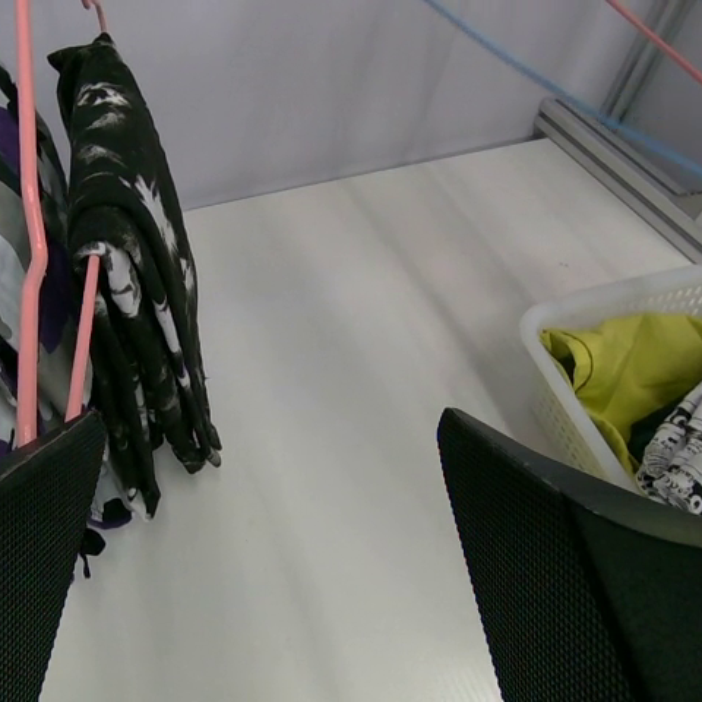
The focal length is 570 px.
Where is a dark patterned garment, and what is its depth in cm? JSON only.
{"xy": [126, 215], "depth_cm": 25.6}
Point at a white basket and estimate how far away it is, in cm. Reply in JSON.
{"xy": [695, 291], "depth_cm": 52.1}
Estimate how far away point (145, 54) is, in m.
0.57
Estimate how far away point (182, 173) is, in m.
0.69
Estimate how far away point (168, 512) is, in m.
0.49
